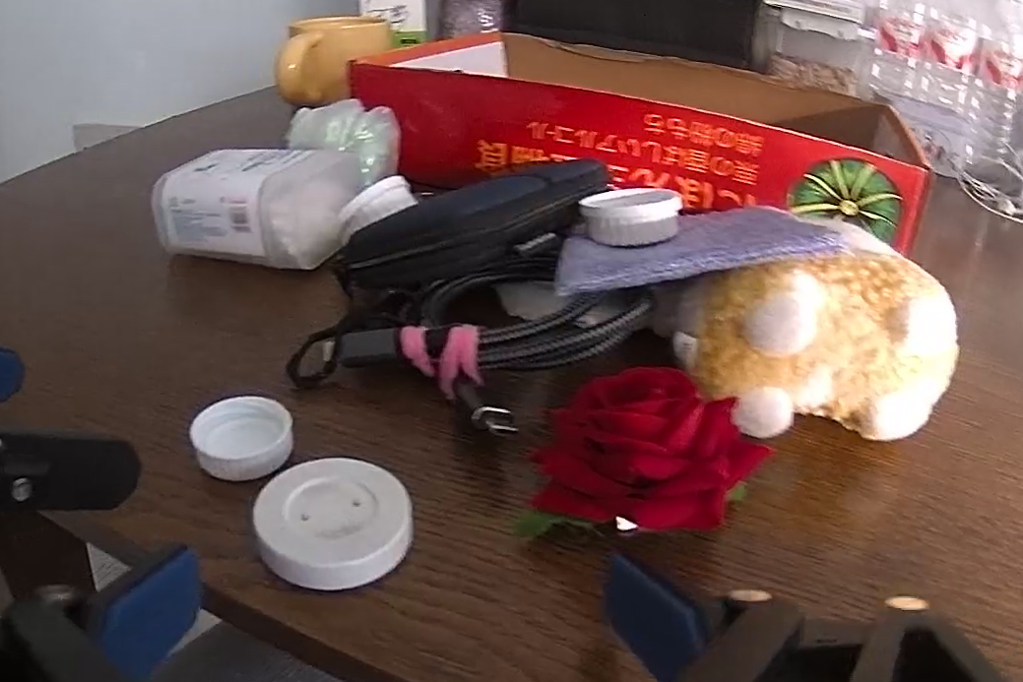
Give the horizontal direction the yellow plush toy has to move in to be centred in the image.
left
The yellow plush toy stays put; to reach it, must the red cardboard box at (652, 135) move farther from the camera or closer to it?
closer
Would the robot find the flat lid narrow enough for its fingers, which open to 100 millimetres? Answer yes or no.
yes
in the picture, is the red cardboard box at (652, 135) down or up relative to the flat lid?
up
